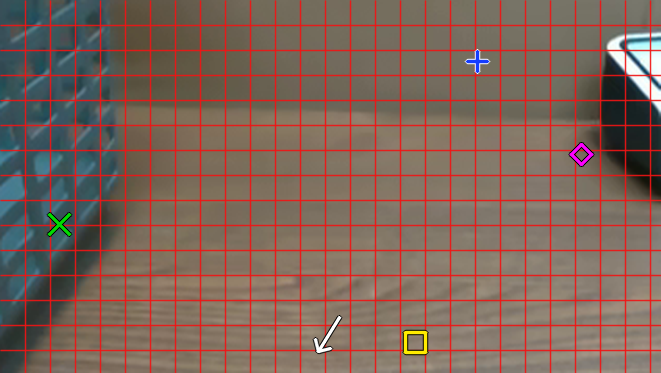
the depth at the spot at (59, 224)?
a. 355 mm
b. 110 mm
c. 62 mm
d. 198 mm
a
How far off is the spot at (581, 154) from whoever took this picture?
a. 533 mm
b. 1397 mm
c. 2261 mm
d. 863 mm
a
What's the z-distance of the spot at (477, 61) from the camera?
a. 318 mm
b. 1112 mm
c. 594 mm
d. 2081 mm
c
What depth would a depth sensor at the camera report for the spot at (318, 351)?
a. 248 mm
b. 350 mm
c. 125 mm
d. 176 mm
b
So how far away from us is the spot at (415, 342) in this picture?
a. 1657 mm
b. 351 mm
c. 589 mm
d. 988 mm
b
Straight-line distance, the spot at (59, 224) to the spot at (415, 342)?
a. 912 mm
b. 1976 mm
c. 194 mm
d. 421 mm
c
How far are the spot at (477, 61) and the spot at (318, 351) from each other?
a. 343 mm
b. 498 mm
a
